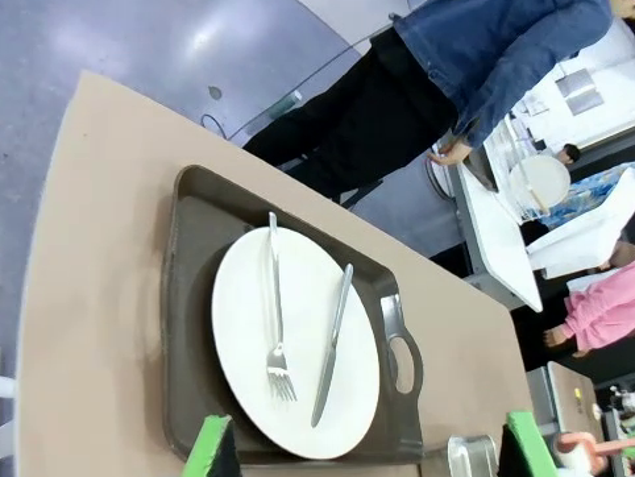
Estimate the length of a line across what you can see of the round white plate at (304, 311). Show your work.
Real size: about 25.0 cm
Edge pixels: (245, 234), (345, 453)
Size in pixels = sqrt((345 - 245)^2 + (453 - 234)^2) = 241 px
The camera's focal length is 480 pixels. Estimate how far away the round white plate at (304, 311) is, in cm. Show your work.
Distance = focal length * real size / size in pixels = 480 * 25.0 / 241 = 49.8 cm
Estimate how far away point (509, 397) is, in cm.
105.0
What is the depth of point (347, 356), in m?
0.56
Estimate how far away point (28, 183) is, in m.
1.19
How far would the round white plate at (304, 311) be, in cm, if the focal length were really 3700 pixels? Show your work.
Distance = focal length * real size / size in pixels = 3700 * 25.0 / 241 = 383.8 cm
